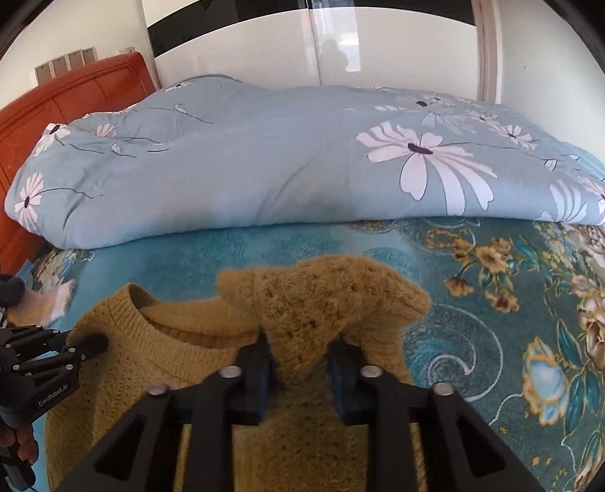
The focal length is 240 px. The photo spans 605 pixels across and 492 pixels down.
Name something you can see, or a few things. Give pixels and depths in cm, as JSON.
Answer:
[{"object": "bedspread", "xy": [496, 328], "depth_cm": 14.8}, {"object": "mustard sweater", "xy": [326, 305], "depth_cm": 10.3}]

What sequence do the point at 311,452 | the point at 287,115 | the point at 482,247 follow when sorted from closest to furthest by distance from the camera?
the point at 311,452 < the point at 482,247 < the point at 287,115

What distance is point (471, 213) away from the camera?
0.234 metres

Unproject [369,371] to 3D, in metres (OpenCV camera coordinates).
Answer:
(0.025, 0.045, 0.078)

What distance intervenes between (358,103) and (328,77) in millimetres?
824

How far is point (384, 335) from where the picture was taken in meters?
0.122

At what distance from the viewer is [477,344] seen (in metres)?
0.145

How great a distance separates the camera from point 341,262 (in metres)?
0.114

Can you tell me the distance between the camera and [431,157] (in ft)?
0.829

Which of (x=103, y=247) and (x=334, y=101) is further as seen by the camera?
(x=334, y=101)

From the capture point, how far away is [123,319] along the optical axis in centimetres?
14.7

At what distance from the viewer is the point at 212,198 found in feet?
0.931

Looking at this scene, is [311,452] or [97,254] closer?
[311,452]

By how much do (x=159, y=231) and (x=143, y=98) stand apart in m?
1.186

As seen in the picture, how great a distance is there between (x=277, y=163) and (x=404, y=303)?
0.780ft

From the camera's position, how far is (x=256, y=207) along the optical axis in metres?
0.274

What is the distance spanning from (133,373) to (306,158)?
28.3 centimetres

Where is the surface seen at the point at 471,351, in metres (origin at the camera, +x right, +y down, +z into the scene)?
(0.132, 0.078, 0.143)
